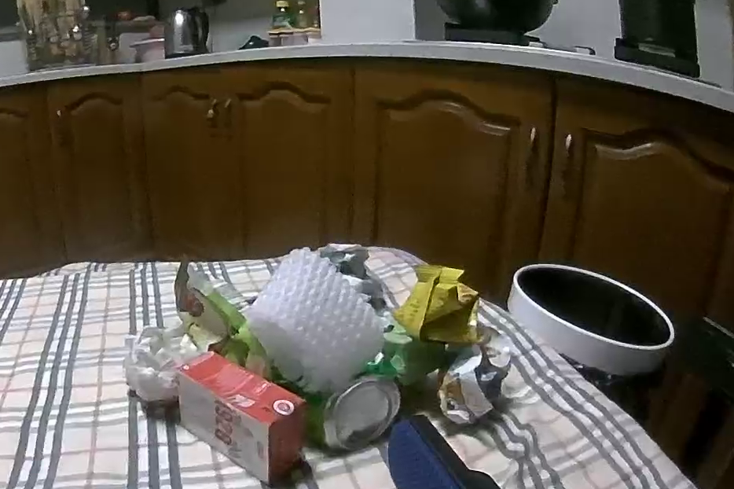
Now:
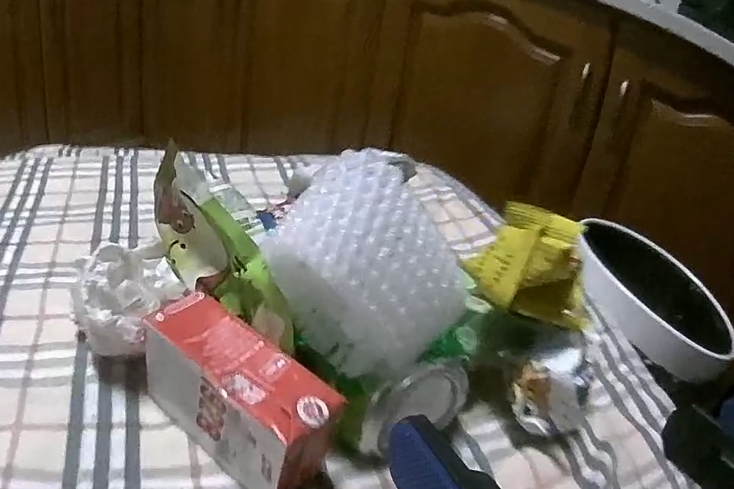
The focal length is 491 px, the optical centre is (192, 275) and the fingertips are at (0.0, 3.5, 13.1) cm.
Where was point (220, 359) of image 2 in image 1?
[226, 387]
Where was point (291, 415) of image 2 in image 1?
[269, 410]
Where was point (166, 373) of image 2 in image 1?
[192, 408]
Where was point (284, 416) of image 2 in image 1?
[265, 411]
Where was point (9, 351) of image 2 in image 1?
[79, 406]
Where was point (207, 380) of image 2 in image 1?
[219, 401]
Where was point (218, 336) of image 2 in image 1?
[224, 375]
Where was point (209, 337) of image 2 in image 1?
[218, 376]
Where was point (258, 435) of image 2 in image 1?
[252, 429]
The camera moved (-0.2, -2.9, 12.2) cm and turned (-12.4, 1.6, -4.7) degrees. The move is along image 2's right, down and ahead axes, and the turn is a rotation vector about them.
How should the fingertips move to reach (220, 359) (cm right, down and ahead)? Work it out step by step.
Match in image 1: (226, 387)
Lens distortion: small
Without the rotation = (226, 387) rotated by (12.4, -1.6, 4.7) degrees = (207, 281)
Parallax in y = 281 - 359 = -78 px
Pixels from centre = 281 - 275 = 6 px
Depth = (focal length · move down - pixels from centre · move ahead) / parallax = (491 · (-2.9) - 6 · 12.2) / (-78) = (-1423.9 - 73.2) / (-78) = -1497.1 / (-78) = 19.2 cm
Right of the camera = (x - centre x) · depth / focal length = (220 - 192) · 19.2 / 491 = 1.1 cm
Down from the camera = (y - centre y) · depth / focal length = (359 - 275) · 19.2 / 491 = 3.3 cm
Offset = (right, down, depth) - fingertips = (1.1, 3.3, 19.2) - (0.0, 3.5, 13.1) = (1.1, -0.2, 6.1) cm
Between the fingers? no
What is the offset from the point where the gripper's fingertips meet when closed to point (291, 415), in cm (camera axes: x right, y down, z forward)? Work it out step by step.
Match in image 1: (269, 410)
Lens distortion: small
Without the rotation = (269, 410) rotated by (12.4, -1.6, 4.7) degrees = (246, 305)
Parallax in y = 305 - 415 = -110 px
Pixels from centre = 305 - 275 = 30 px
Depth = (focal length · move down - pixels from centre · move ahead) / parallax = (491 · (-2.9) - 30 · 12.2) / (-110) = (-1423.9 - 366) / (-110) = -1789.9 / (-110) = 16.3 cm
Right of the camera ≈ 3.4 cm
Down from the camera ≈ 4.9 cm
Offset = (right, down, depth) - fingertips = (3.4, 4.9, 16.3) - (0.0, 3.5, 13.1) = (3.4, 1.4, 3.2) cm
Between the fingers? no
